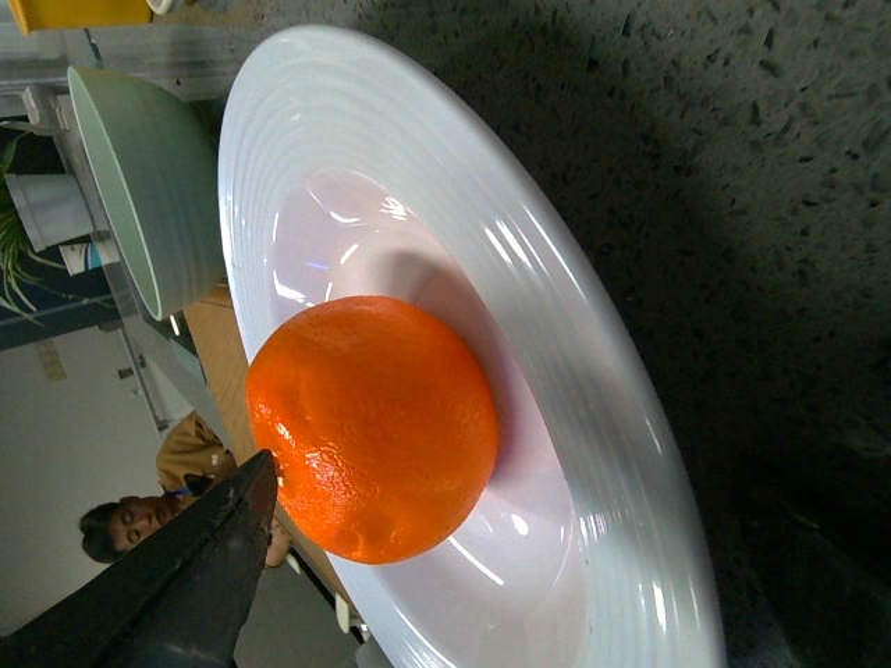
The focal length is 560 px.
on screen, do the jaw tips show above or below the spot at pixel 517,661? Above.
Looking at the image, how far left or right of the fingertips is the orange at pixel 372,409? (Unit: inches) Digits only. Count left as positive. +1
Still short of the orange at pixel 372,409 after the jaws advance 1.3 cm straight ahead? Yes.
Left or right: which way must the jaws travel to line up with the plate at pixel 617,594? right
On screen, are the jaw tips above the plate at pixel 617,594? Yes.
